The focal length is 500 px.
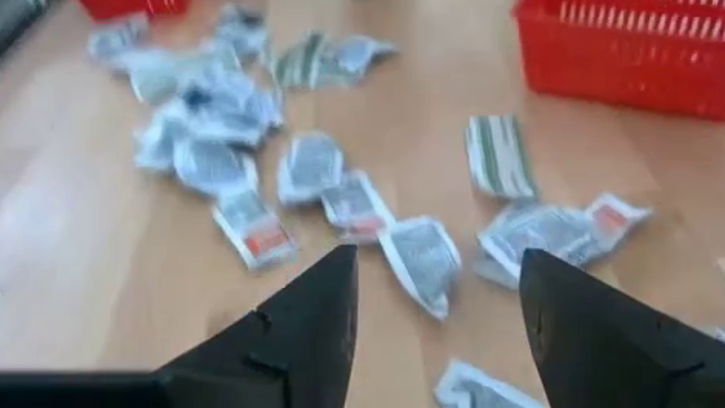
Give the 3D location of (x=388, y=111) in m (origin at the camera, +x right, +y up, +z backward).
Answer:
(0.018, 0.061, -0.330)

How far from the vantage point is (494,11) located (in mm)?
412

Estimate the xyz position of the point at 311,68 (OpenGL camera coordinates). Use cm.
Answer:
(-3.7, 10.0, -37.1)

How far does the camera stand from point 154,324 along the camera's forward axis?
0.229 meters

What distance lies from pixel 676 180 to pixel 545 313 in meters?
0.208

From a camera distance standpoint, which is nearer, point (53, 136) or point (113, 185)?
point (113, 185)

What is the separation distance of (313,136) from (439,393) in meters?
0.169

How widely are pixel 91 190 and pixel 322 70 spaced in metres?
0.171

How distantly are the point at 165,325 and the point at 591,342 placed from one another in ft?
0.650

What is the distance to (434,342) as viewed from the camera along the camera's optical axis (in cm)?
20.1

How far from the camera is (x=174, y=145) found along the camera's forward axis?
31.5 cm

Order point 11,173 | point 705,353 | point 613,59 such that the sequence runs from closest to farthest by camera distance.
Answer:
point 705,353 < point 613,59 < point 11,173

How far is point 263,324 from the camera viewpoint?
2.78 inches

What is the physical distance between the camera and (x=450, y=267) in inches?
8.98

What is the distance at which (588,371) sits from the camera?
76 millimetres

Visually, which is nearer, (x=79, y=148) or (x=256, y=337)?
(x=256, y=337)

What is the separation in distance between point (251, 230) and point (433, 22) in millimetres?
252

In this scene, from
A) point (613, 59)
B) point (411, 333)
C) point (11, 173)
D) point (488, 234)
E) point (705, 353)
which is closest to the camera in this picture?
point (705, 353)

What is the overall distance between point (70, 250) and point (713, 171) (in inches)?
13.55

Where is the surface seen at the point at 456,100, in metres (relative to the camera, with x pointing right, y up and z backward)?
(0.063, 0.068, -0.329)

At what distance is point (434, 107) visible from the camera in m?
0.328

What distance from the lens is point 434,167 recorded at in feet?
0.937

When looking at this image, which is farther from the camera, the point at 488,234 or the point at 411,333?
the point at 488,234
